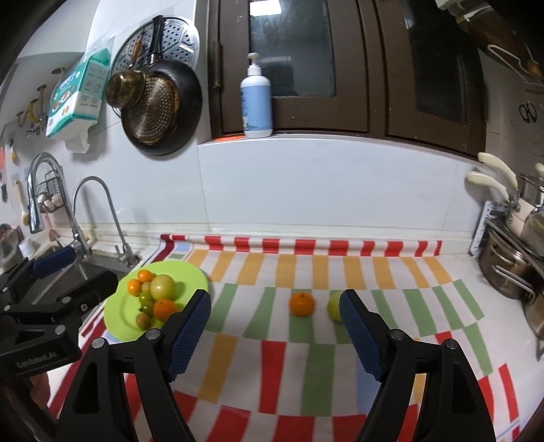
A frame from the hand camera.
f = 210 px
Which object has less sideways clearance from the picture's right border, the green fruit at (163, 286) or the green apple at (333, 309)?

the green apple

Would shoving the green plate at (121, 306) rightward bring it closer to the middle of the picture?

yes

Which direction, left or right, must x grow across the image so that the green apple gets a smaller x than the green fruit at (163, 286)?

left

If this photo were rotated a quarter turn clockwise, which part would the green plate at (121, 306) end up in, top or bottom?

top

